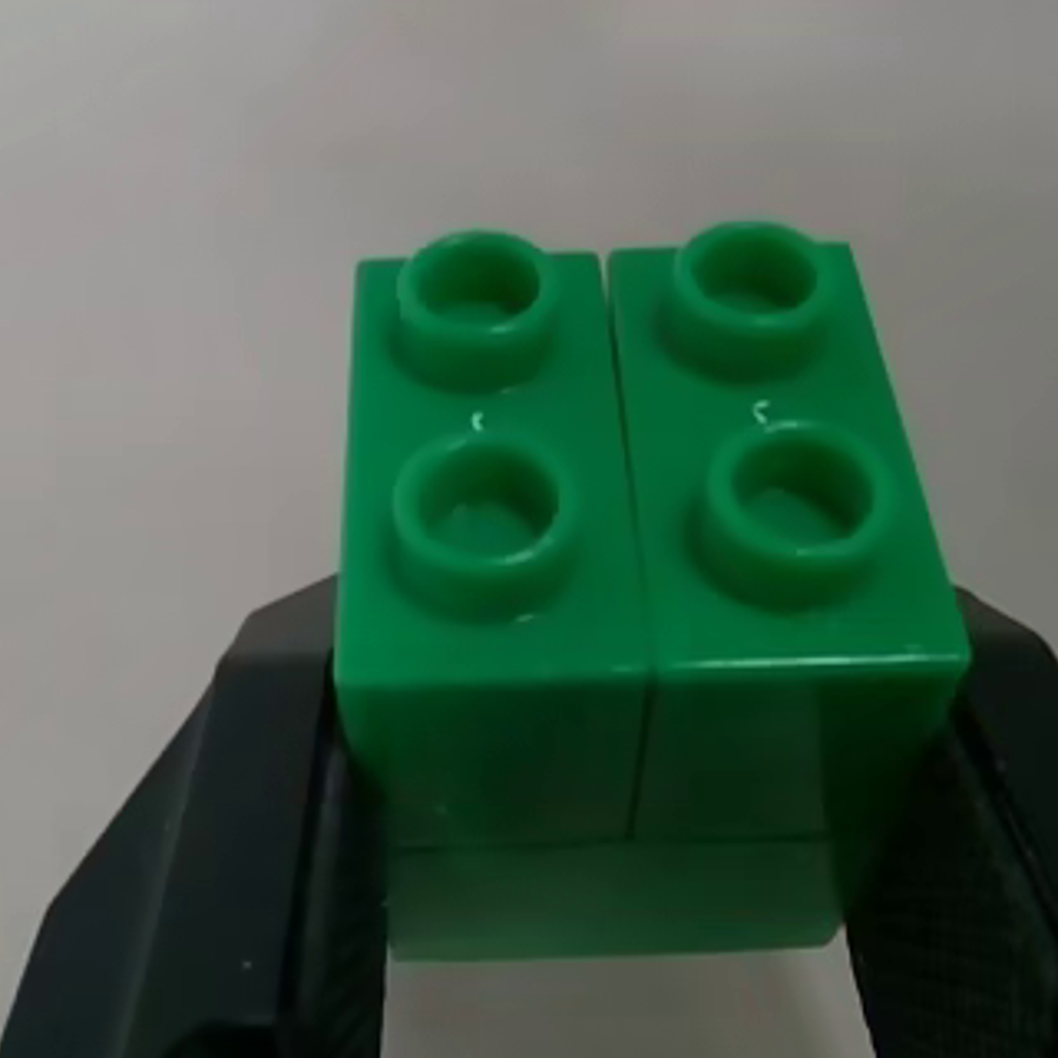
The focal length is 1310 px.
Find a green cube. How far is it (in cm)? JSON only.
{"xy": [490, 639], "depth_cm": 6.9}
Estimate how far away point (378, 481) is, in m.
0.076
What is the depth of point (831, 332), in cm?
8.2
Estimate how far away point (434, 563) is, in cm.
6.9
